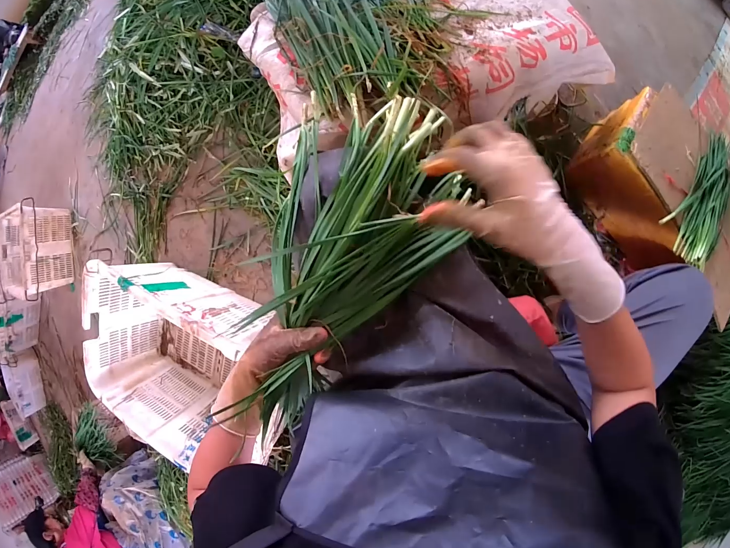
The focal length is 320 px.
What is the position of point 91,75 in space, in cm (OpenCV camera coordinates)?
(-152.8, -112.5, 103.4)

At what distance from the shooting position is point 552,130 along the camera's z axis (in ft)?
2.292

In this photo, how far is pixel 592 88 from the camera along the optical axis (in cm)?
62.8

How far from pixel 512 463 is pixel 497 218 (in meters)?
0.188

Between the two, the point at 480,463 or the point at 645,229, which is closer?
the point at 480,463

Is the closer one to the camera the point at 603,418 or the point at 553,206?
the point at 553,206

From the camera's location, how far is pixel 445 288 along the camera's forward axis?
0.378m

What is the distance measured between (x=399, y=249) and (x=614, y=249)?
2.441 ft

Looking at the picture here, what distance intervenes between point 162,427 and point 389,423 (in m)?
0.877

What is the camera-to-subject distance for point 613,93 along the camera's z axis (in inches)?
24.65

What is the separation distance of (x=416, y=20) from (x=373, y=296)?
17.56 inches

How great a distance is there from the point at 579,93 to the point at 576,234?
772 mm

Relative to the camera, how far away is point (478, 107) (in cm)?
49.9

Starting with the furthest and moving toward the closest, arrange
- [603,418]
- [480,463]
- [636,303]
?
[636,303] → [603,418] → [480,463]

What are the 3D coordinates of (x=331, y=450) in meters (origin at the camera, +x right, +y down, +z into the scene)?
(-0.027, 0.147, 0.238)

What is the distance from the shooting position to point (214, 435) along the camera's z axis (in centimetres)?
34.6

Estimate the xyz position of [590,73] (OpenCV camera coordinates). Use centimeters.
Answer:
(45.8, -40.2, 43.1)

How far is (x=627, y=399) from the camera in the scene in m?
0.241

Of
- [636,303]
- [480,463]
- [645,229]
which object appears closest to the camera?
[480,463]

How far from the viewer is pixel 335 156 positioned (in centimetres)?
35.9

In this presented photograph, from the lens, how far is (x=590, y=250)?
218 mm

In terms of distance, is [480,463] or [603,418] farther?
[603,418]

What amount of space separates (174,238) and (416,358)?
3.334 ft
